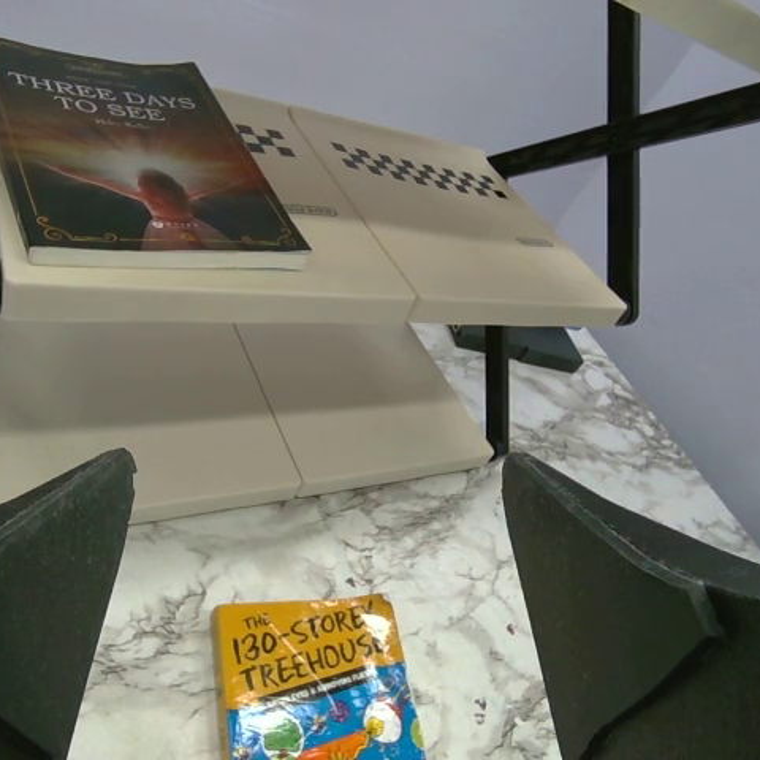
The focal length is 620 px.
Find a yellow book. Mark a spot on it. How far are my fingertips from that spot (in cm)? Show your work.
Where the fingertips would meet: pixel (317, 466), depth ≈ 14.9 cm
Yellow book: pixel (314, 687), depth ≈ 41.2 cm
Ahead = object depth - fingertip depth = 41.2 - 14.9 = 26.3 cm
Right of the fingertips ≈ -1.4 cm
Down from the fingertips ≈ 18.1 cm
Straight-line distance = sqrt(ahead^2 + right^2 + down^2) = sqrt(26.3^2 + (-1.4)^2 + 18.1^2) = 32.0 cm
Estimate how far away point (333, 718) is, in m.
0.404
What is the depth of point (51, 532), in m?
0.107
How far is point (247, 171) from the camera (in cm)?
38.1
